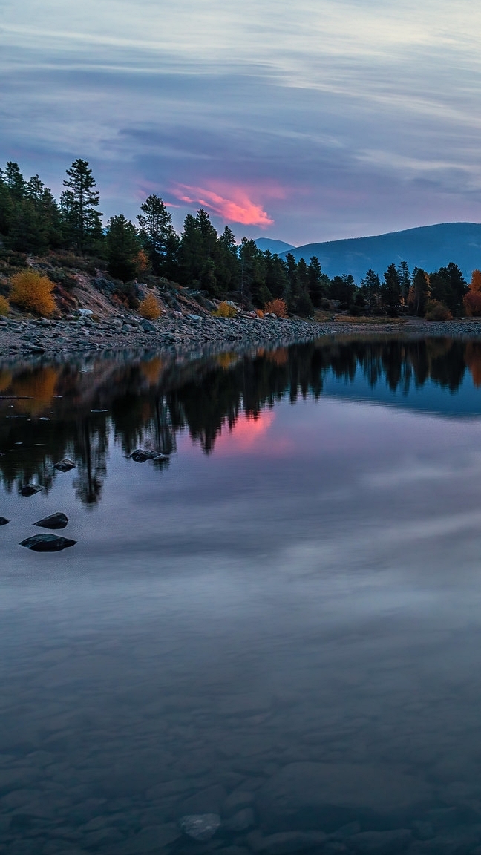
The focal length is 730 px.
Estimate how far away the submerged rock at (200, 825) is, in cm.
543.0
